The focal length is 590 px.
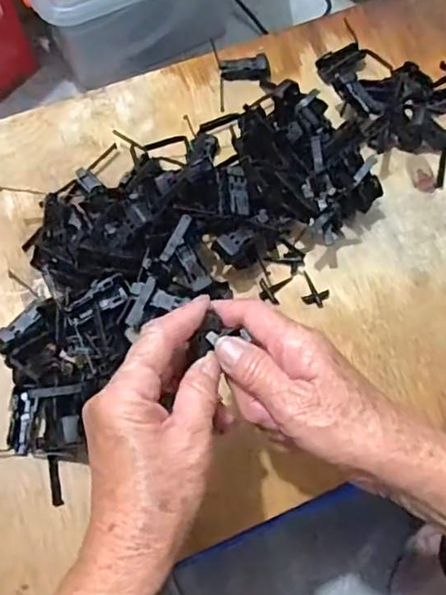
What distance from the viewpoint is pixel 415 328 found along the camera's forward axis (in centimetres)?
47.3

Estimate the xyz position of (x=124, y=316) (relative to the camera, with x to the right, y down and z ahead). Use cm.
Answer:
(-6.9, 1.3, 40.8)

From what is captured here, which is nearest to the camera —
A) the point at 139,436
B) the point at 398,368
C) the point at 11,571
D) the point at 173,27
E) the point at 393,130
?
the point at 139,436

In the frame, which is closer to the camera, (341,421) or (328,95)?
(341,421)

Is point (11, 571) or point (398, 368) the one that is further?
point (398, 368)

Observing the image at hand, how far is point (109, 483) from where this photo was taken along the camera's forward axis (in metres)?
0.283

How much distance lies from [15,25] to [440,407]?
75.5 cm

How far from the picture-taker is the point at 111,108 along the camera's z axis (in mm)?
530

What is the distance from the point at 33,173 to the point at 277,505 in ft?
1.112

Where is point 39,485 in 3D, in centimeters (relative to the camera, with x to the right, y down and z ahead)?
(-13.1, 13.3, 42.4)

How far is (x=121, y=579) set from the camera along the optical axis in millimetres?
269

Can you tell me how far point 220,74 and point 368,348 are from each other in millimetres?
288

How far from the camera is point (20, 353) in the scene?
43.1cm

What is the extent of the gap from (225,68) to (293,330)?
0.315 m

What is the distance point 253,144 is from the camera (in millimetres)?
488

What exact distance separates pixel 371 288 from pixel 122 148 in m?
0.247

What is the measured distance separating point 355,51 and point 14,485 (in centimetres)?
47.0

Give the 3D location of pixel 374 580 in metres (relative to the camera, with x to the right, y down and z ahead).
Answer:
(0.174, 0.325, 0.696)

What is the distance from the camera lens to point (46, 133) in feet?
1.714

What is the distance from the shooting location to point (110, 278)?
0.420m

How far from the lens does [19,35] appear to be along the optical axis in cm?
83.9

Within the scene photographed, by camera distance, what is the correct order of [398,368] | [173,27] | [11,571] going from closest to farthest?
[11,571] → [398,368] → [173,27]

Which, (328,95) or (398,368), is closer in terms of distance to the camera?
(398,368)
